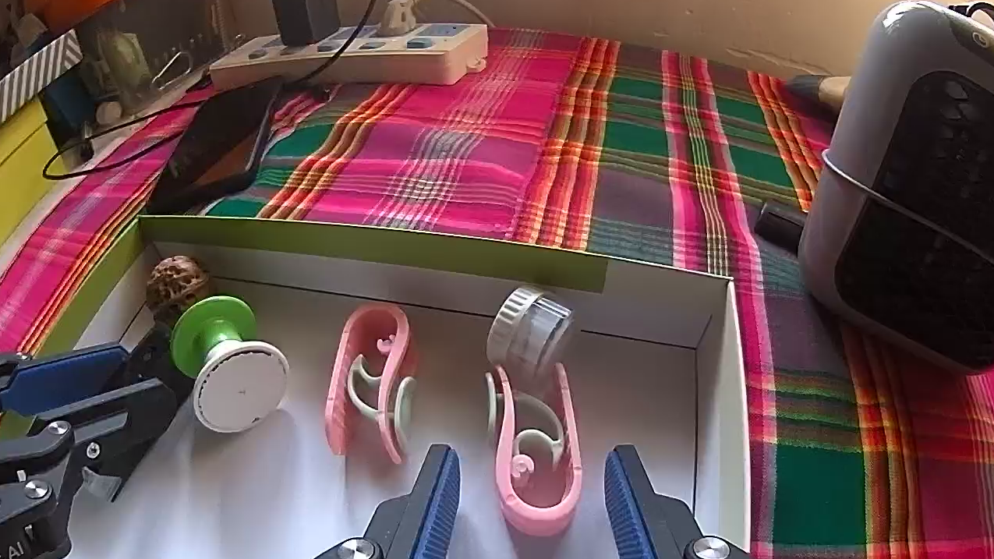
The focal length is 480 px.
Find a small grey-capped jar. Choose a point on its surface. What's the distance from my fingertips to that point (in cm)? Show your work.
Where the fingertips would meet: pixel (531, 470), depth ≈ 12.9 cm
Small grey-capped jar: pixel (532, 327), depth ≈ 13.0 cm
Ahead = object depth - fingertip depth = 13.0 - 12.9 = 0.1 cm
Right of the fingertips ≈ 0.0 cm
Down from the fingertips ≈ -4.0 cm
Straight-line distance = √(ahead² + right² + down²) = √(0.1² + 0.0² + (-4.0)²) = 4.0 cm
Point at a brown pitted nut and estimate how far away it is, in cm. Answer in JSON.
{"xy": [177, 280], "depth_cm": 14.4}
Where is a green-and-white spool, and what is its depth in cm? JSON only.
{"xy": [231, 373], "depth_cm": 12.0}
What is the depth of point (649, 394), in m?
0.15
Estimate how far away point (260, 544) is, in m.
0.12
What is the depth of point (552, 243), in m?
0.19
